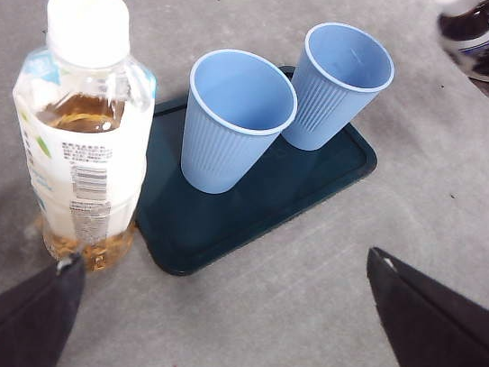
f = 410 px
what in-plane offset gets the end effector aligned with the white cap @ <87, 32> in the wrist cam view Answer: Left: 5.4 cm and up: 6.3 cm.
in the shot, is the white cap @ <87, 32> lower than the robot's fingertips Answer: Nope.
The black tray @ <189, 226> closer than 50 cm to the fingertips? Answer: Yep.
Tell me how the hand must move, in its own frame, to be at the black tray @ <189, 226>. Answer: Left: 3.3 cm, down: 10.1 cm and forward: 20.2 cm.
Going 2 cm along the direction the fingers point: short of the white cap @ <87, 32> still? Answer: Yep.
